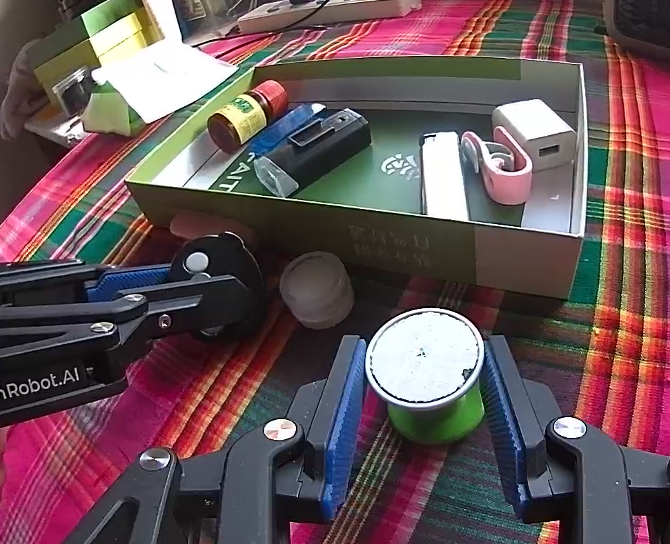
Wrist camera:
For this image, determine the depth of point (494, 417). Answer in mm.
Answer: 93 millimetres
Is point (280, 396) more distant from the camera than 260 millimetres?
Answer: no
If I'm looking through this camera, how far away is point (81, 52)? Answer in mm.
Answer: 530 millimetres
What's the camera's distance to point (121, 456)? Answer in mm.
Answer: 158 millimetres
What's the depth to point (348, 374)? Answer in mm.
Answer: 105 millimetres
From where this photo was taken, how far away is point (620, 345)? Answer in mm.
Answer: 127 millimetres
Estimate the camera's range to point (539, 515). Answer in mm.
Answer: 64 millimetres
